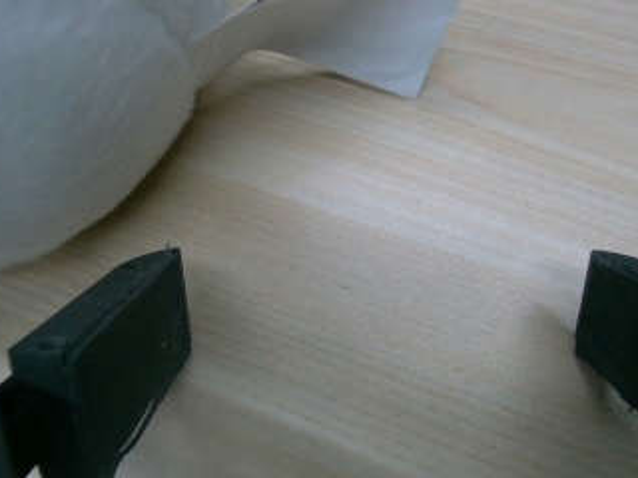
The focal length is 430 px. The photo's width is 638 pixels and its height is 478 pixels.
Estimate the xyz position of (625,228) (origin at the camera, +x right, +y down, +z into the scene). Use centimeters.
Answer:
(8.0, -0.3, 10.8)

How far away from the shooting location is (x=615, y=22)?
0.473ft

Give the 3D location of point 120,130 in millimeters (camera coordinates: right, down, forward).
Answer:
(-40, -22, 90)

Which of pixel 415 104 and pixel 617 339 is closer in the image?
pixel 617 339

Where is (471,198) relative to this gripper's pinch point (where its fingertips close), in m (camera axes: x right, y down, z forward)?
(0.026, -0.017, 0.003)

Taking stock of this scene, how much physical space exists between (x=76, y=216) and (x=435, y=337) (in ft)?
0.27

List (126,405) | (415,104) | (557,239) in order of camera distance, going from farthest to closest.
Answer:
1. (415,104)
2. (557,239)
3. (126,405)

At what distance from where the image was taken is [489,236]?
10.9 centimetres

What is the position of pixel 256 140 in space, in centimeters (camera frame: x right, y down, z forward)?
(-1.8, -2.9, 12.8)

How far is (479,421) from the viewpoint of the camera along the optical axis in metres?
0.09

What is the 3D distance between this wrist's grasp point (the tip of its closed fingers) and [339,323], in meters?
0.02

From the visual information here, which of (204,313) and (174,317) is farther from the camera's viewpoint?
(204,313)

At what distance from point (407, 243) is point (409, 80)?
0.185 feet

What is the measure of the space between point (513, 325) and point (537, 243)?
2.4cm

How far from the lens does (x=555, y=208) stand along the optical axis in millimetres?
112

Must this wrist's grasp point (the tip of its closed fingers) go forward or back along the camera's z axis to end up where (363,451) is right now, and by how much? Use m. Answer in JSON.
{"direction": "back", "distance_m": 0.023}

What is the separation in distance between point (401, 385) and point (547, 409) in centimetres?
3.1

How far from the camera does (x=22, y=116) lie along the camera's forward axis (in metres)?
0.07

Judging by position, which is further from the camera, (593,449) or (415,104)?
(415,104)

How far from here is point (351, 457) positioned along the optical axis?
0.09 meters

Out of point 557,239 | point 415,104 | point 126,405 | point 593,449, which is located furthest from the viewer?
point 415,104

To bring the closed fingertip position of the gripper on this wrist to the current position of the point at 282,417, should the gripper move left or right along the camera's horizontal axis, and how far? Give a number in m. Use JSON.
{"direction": "left", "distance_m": 0.023}

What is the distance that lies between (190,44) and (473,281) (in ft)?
0.28

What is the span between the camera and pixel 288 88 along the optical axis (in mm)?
138

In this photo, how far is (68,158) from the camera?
8.3 cm

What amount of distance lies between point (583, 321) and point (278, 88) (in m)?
0.11

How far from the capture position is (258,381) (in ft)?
0.32
